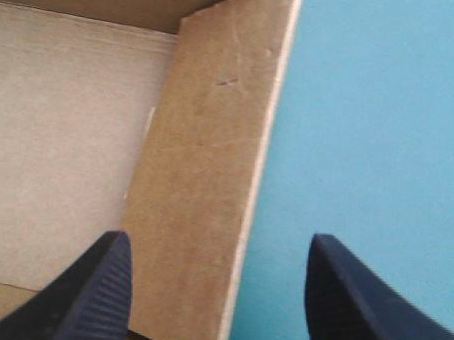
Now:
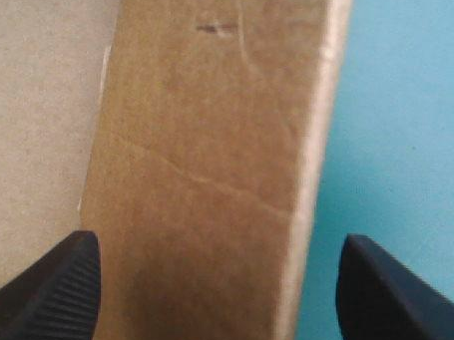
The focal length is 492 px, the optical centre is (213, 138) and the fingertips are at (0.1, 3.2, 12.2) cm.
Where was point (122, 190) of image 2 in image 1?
[163, 172]
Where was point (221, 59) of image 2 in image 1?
[228, 93]
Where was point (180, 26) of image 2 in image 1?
[205, 86]
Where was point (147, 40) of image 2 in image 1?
[183, 97]
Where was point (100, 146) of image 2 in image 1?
[145, 157]
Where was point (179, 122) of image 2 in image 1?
[203, 125]
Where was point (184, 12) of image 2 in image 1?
[208, 80]
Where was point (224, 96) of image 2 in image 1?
[230, 107]
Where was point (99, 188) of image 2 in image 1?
[145, 179]
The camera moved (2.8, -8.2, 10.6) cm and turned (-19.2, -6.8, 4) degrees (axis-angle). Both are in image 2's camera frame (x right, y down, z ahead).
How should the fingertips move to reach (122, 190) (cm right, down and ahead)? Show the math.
Same point in image 1: (163, 172)
Lens distortion: small
Without the rotation = (163, 172) rotated by (19.2, 6.8, -4) degrees = (218, 6)
Parallax in y = 6 − 190 = -184 px
Pixels from centre = 6 − 138 = -132 px
Depth = (focal length × move down − pixels from centre × move ahead) / parallax = (492 × (-8.2) − (-132) × 10.6) / (-184) = (-4034.4 − (-1399.2)) / (-184) = -2635.2 / (-184) = 14.3 cm
Right of the camera = (x − centre x) × depth / focal length = (122 − 213) × 14.3 / 492 = -2.6 cm
Down from the camera = (y − centre y) × depth / focal length = (190 − 138) × 14.3 / 492 = 1.5 cm
From the fingertips = (right, down, depth) − fingertips = (-2.6, 1.5, 14.3) − (0.1, 3.2, 12.2) = (-2.7, -1.7, 2.1) cm
Between the fingers? no
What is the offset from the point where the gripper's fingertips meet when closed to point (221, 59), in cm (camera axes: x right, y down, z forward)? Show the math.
Same point in image 1: (228, 93)
Lens distortion: small
Without the rotation = (228, 93) rotated by (19.2, 6.8, -4) degrees = (282, -90)
Parallax in y = -90 − 59 = -149 px
Pixels from centre = -90 − 138 = -228 px
Depth = (focal length × move down − pixels from centre × move ahead) / parallax = (492 × (-8.2) − (-228) × 10.6) / (-149) = (-4034.4 − (-2416.8)) / (-149) = -1617.6 / (-149) = 10.9 cm
Right of the camera = (x − centre x) × depth / focal length = (221 − 213) × 10.9 / 492 = 0.2 cm
Down from the camera = (y − centre y) × depth / focal length = (59 − 138) × 10.9 / 492 = -1.8 cm
From the fingertips = (right, down, depth) − fingertips = (0.2, -1.8, 10.9) − (0.1, 3.2, 12.2) = (0.1, -5.0, -1.3) cm
Between the fingers? no
